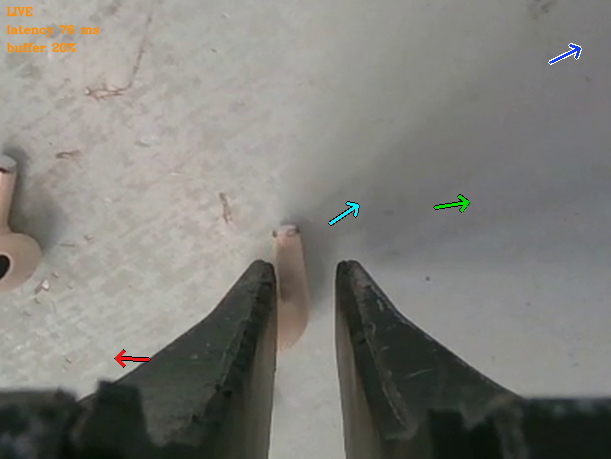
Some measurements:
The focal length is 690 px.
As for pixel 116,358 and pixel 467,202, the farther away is pixel 116,358.
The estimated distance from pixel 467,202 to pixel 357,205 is 2.3 centimeters.
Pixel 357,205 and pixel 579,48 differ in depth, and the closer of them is pixel 579,48.
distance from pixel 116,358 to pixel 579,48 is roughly 13.4 centimeters
